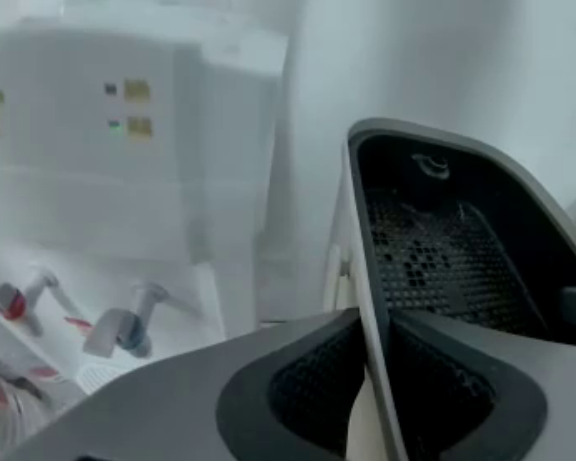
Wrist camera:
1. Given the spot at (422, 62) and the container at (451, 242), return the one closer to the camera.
container at (451, 242)
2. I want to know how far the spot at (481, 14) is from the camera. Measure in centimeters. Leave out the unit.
21.7
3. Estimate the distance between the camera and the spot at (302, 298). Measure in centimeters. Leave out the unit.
71.9
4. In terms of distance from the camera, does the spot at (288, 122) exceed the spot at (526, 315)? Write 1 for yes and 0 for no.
1
